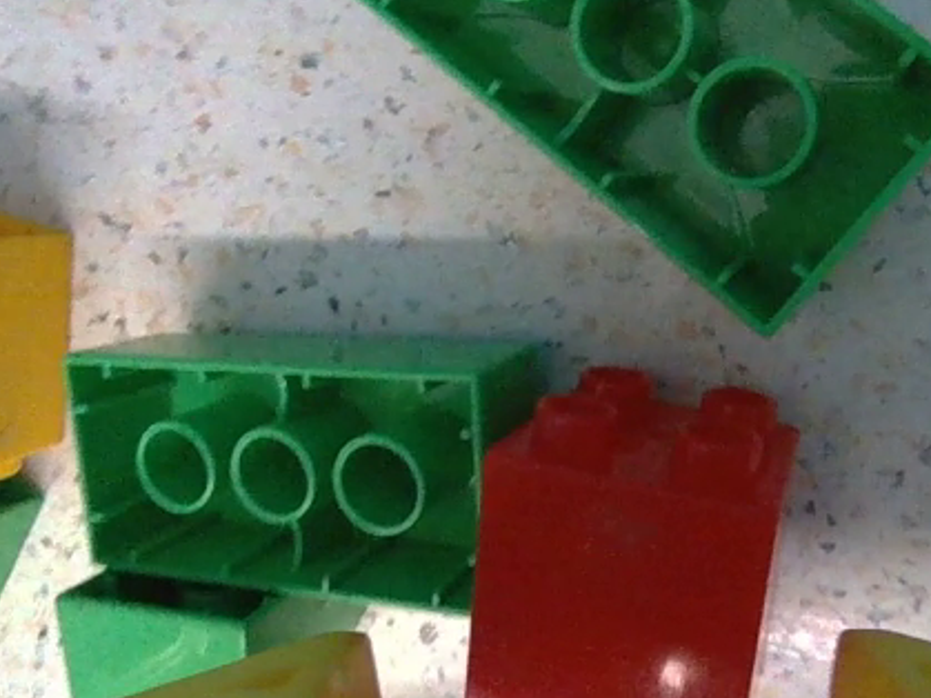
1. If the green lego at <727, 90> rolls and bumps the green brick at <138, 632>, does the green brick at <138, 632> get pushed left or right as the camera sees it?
Left.
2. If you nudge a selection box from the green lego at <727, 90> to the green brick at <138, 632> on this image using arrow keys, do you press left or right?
Left.
